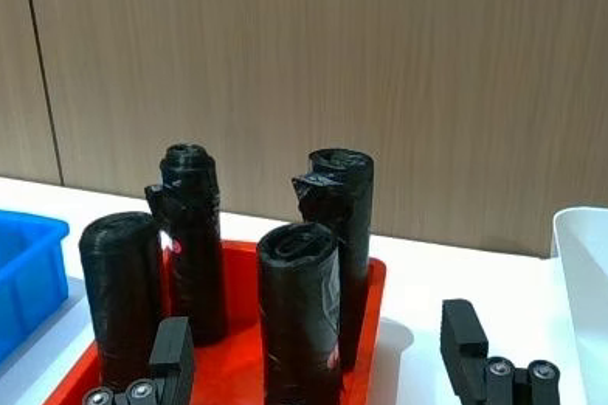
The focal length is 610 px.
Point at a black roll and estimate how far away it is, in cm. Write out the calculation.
Position in the image: (297, 253)
Endpoints: (262, 340), (336, 337)
Size in the image = √((336 − 262)² + (340 − 337)²) = 74 px
Physical size ≈ 4.1 cm
Depth = focal length × physical size ÷ size in the image = 610 × 4.1 ÷ 74 = 33.8 cm
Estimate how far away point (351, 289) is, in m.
0.437
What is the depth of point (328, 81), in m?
0.609
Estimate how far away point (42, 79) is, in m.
0.716
